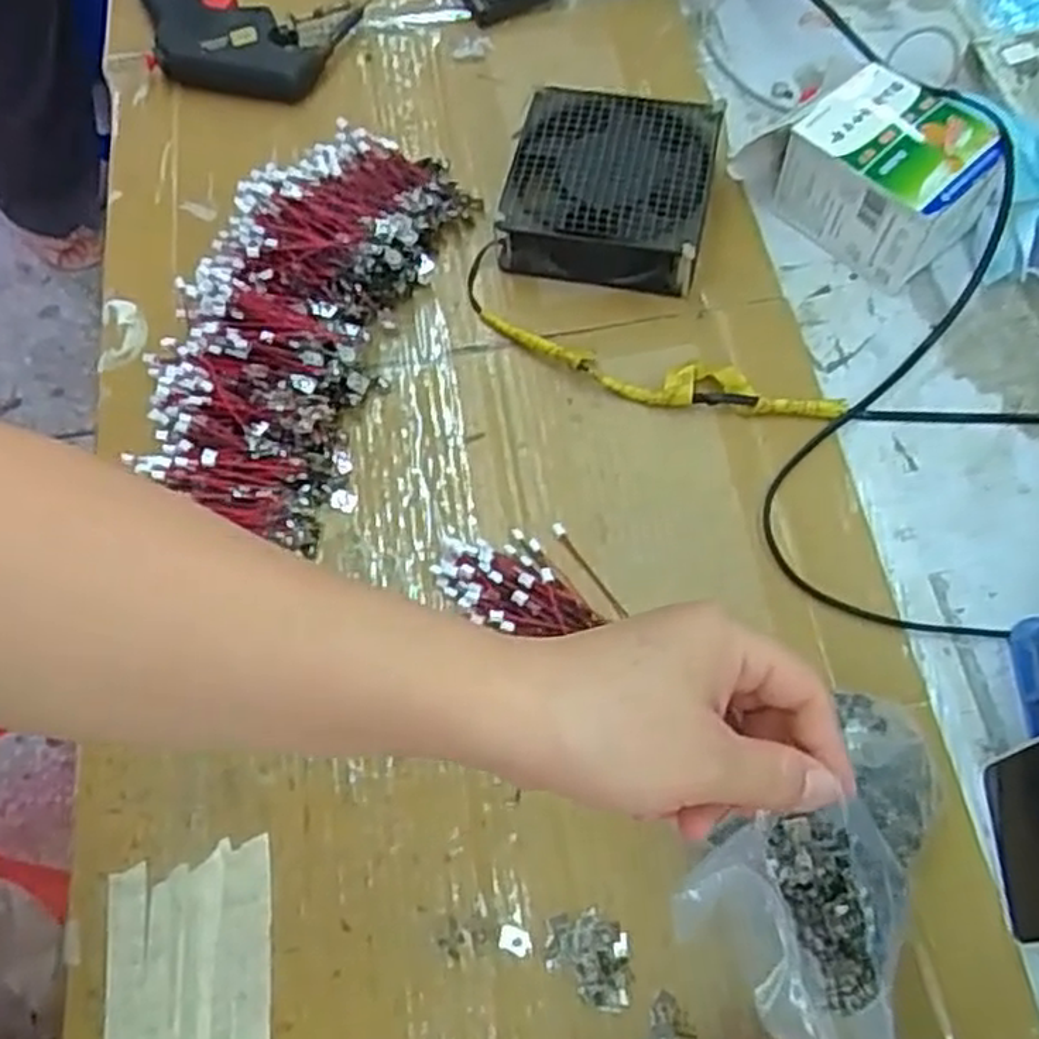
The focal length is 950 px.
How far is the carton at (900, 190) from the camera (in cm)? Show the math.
Endpoints: (803, 116), (968, 230)
True span ≈ 11.9 cm
Apparent span = √((968 − 803)² + (230 − 116)²) = 201 px
Depth = focal length × true span ÷ apparent span = 950 × 11.9 ÷ 201 = 56.2 cm
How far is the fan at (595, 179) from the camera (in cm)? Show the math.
Endpoints: (506, 176), (707, 205)
True span ≈ 12.5 cm
Apparent span = √((707 − 506)² + (205 − 176)²) = 203 px
Depth = focal length × true span ÷ apparent span = 950 × 12.5 ÷ 203 = 58.5 cm
